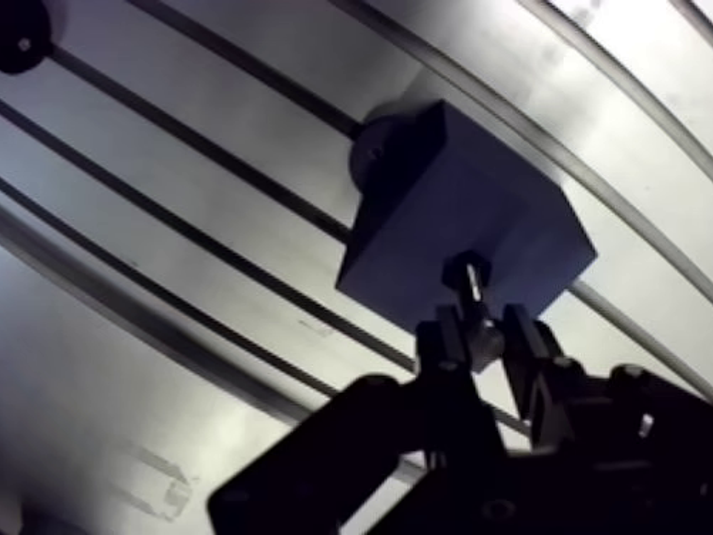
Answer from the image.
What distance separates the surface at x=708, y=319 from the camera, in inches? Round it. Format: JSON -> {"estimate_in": 11}
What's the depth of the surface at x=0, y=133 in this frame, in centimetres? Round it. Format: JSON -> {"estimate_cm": 28}
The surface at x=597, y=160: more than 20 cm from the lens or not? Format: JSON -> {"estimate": true}
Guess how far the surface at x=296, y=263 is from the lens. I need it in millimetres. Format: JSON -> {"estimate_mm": 297}
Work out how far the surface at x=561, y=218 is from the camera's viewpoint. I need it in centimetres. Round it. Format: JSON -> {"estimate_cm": 21}
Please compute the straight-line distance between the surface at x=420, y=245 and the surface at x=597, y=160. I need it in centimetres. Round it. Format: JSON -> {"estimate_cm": 11}
